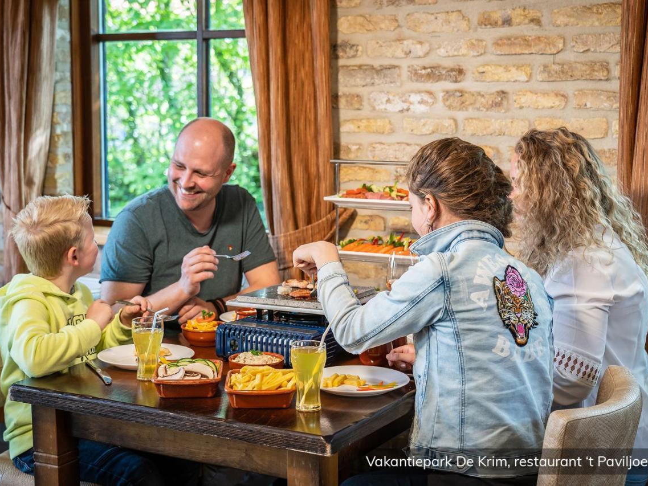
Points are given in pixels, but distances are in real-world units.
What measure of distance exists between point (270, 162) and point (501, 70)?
1106 millimetres

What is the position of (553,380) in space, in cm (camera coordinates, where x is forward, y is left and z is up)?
(201, -58, -35)

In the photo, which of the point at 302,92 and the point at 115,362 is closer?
the point at 115,362

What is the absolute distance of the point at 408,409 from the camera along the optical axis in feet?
6.30

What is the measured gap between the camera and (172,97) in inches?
164

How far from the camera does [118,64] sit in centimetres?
428

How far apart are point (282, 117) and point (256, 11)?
1.62ft

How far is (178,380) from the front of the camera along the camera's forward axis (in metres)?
1.80

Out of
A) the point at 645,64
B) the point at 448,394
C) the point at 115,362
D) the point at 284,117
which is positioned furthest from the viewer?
the point at 284,117

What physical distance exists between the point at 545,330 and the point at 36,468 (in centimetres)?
128

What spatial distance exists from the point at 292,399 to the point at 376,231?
1885 millimetres

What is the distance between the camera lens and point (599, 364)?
2.04m

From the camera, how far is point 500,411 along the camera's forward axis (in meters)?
1.69

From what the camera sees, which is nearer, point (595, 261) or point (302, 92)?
point (595, 261)

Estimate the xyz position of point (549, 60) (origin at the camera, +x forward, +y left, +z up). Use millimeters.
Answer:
(3229, -921, 747)

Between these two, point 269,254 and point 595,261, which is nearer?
point 595,261

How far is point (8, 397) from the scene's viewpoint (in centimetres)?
202

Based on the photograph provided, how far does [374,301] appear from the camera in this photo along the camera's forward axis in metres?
1.75

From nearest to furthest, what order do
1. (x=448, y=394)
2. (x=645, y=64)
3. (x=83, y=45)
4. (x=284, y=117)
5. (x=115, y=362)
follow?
(x=448, y=394), (x=115, y=362), (x=645, y=64), (x=284, y=117), (x=83, y=45)

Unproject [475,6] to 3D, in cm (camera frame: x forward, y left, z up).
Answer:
(332, -64, 99)

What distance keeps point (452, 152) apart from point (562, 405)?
0.80m

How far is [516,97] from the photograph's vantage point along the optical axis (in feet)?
10.8

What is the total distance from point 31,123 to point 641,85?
118 inches
